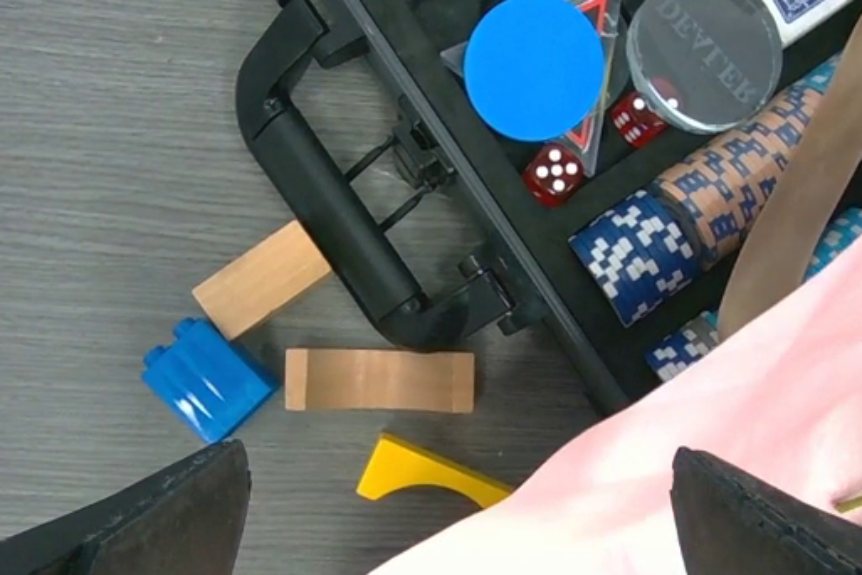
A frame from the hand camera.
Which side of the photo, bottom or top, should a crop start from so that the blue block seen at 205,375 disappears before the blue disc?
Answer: bottom
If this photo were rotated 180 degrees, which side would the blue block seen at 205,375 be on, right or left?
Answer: right
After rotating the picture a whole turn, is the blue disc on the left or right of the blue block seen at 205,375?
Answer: right
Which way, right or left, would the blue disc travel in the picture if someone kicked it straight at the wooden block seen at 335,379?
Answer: left
